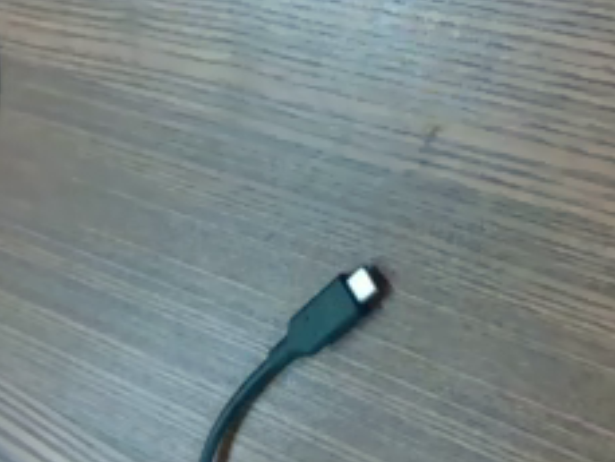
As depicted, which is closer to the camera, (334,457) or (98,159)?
(334,457)

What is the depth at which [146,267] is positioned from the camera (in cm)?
27.4

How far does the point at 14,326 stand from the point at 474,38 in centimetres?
19.8

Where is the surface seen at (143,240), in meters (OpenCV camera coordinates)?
(-0.051, 0.003, 0.272)

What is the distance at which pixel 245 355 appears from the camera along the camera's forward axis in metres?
0.258

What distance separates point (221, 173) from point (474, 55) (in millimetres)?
83

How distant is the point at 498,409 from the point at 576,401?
0.020 meters

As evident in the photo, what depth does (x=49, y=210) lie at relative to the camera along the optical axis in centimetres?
29.4

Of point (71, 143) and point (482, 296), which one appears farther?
point (71, 143)

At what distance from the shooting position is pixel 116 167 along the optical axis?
0.895ft

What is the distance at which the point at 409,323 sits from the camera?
0.226m

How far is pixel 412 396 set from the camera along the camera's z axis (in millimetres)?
229

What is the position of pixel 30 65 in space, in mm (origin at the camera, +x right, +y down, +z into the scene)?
(-91, -55, 286)

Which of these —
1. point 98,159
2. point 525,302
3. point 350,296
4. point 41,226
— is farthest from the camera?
point 41,226

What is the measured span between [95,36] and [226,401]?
4.68 inches

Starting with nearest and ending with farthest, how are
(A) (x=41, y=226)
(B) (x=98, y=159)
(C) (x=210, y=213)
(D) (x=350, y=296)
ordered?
(D) (x=350, y=296), (C) (x=210, y=213), (B) (x=98, y=159), (A) (x=41, y=226)

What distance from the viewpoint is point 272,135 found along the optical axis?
23.8 cm

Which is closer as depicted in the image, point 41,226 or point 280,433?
point 280,433

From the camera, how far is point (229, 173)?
0.249 metres

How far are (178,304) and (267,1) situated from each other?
96 mm

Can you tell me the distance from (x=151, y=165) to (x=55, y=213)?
0.048m

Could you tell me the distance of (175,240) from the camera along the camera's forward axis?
26.5 cm

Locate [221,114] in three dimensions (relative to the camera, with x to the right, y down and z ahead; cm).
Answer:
(-2.4, -3.3, 24.6)
